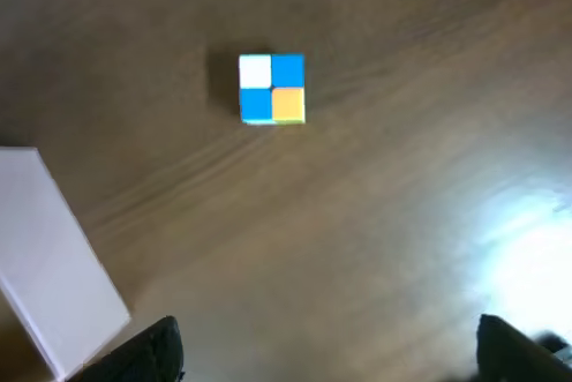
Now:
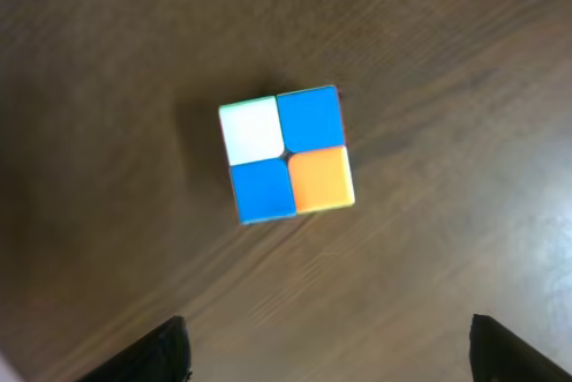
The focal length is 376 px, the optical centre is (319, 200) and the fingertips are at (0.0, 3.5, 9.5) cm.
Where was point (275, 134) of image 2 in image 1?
[267, 75]
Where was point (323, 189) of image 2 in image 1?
[288, 109]
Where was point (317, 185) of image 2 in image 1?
[285, 106]
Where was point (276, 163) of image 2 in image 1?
[265, 91]
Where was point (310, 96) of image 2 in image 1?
[289, 57]
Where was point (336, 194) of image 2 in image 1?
[294, 113]
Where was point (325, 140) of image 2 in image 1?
[293, 82]
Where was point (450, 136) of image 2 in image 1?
[365, 101]
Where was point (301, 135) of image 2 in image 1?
[281, 78]
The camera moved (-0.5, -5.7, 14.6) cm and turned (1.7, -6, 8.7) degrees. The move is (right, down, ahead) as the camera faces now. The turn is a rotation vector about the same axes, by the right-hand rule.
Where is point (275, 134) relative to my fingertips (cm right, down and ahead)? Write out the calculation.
In image 1: (267, 75)
Lens distortion: small
Without the rotation = (267, 75) rotated by (-1.7, 6, -8.7) degrees = (290, 95)
Disparity in y = 95 − 134 = -39 px
Pixels from centre = 95 − 200 = -105 px
Depth = (focal length × move down − pixels from centre × move ahead) ÷ disparity = (376 × (-5.7) − (-105) × 14.6) ÷ (-39) = (-2143.2 − (-1533)) ÷ (-39) = -610.2 ÷ (-39) = 15.6 cm
Right of the camera = (x − centre x) × depth ÷ focal length = (275 − 319) × 15.6 ÷ 376 = -1.8 cm
Down from the camera = (y − centre y) × depth ÷ focal length = (134 − 200) × 15.6 ÷ 376 = -2.7 cm
Offset = (right, down, depth) − fingertips = (-1.8, -2.7, 15.6) − (0.0, 3.5, 9.5) = (-1.8, -6.2, 6.1) cm
Is that point where the fingertips would close? no
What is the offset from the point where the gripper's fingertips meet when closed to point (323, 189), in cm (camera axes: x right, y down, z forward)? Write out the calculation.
In image 1: (288, 109)
Lens distortion: small
Without the rotation = (288, 109) rotated by (-1.7, 6, -8.7) degrees = (315, 124)
Disparity in y = 124 − 189 = -65 px
Pixels from centre = 124 − 200 = -76 px
Depth = (focal length × move down − pixels from centre × move ahead) ÷ disparity = (376 × (-5.7) − (-76) × 14.6) ÷ (-65) = (-2143.2 − (-1109.6)) ÷ (-65) = -1033.6 ÷ (-65) = 15.9 cm
Right of the camera = (x − centre x) × depth ÷ focal length = (323 − 319) × 15.9 ÷ 376 = 0.2 cm
Down from the camera = (y − centre y) × depth ÷ focal length = (189 − 200) × 15.9 ÷ 376 = -0.5 cm
Offset = (right, down, depth) − fingertips = (0.2, -0.5, 15.9) − (0.0, 3.5, 9.5) = (0.2, -4.0, 6.4) cm
Is that point where the fingertips would close? no
